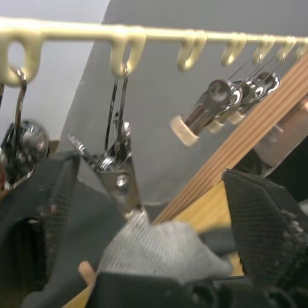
- shallower of pixel [117, 299] and pixel [54, 173]: pixel [117, 299]
- distance camera to pixel [279, 96]: 0.42 m
- pixel [251, 182] z distance from camera: 0.09 m
- depth reading for pixel [278, 99]: 0.42 m
- camera-to-pixel [286, 261] distance: 0.07 m
- pixel [258, 213] range from camera: 0.08 m
- range pixel [278, 99] to pixel [286, 261]: 0.41 m
- 3D distance between pixel [117, 299] and pixel [54, 173]: 0.04 m
